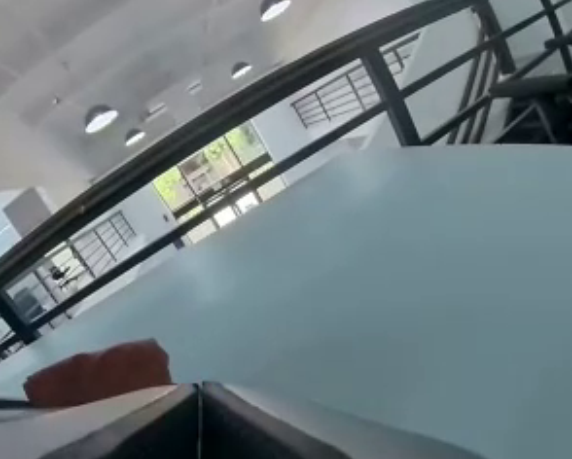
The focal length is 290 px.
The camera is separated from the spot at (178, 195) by 6.533 m.
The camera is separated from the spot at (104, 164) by 5.640 m.
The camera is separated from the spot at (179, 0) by 3.857 m.
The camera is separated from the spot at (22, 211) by 4.049 m.
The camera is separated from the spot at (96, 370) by 0.160 m.
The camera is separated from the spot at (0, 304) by 0.626 m.
